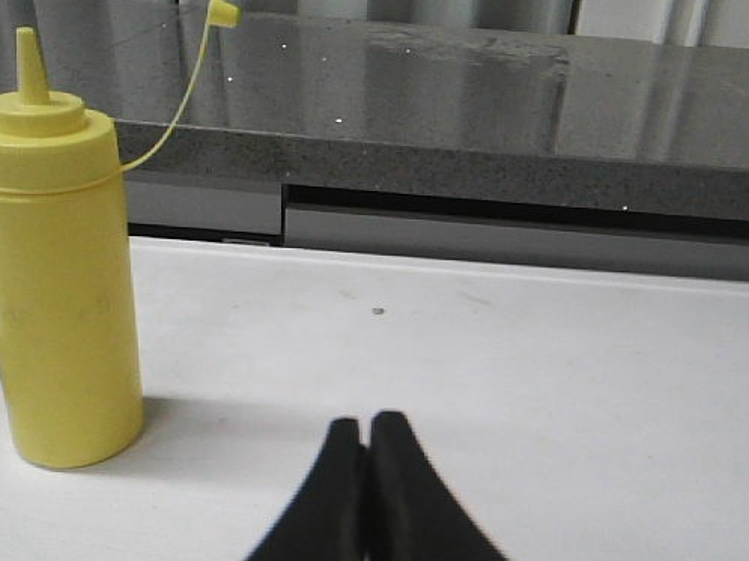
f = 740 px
how much further does the gripper need to advance to be level with the bottle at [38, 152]
(Unit: millimeters)
189 mm
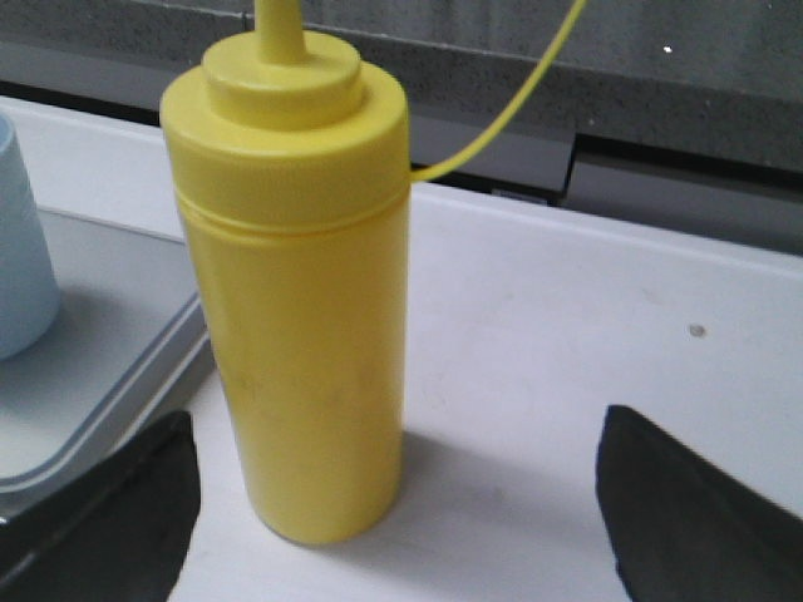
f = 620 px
how much further does the gripper need to advance to be level with the cup
(Unit: millimeters)
130 mm
